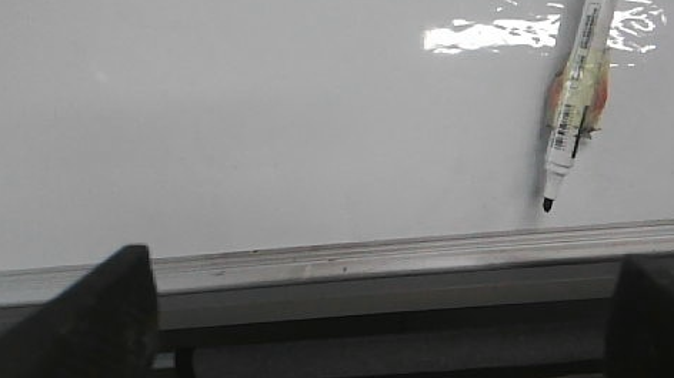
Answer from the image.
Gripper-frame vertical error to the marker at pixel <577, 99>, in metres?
down by 0.052 metres
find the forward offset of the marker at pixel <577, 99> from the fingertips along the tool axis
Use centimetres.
about 23.4 centimetres
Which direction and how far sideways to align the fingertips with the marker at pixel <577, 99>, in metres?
right by 0.100 metres
